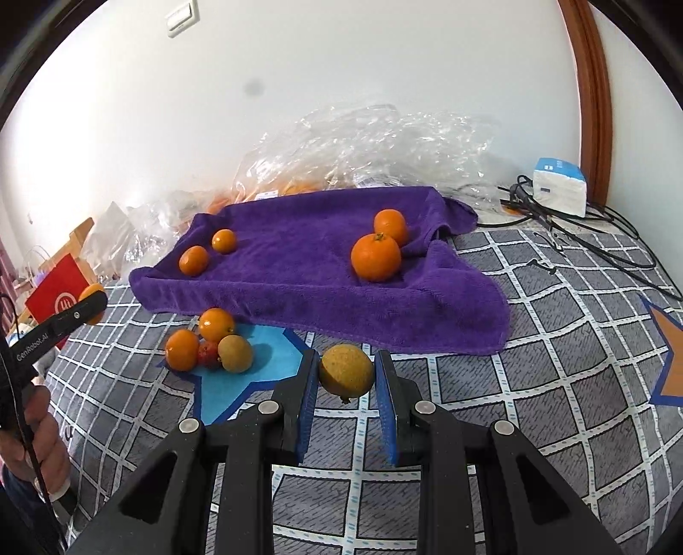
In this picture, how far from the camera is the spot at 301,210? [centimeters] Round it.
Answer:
36
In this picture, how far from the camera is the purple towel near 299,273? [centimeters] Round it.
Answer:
26
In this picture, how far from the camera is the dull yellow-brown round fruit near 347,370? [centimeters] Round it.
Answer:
11
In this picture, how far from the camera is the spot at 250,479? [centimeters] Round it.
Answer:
5
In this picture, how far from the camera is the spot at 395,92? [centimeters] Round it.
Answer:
36
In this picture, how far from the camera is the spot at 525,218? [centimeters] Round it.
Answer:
27
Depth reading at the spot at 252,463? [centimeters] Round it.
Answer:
5
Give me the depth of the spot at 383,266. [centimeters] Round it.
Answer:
20
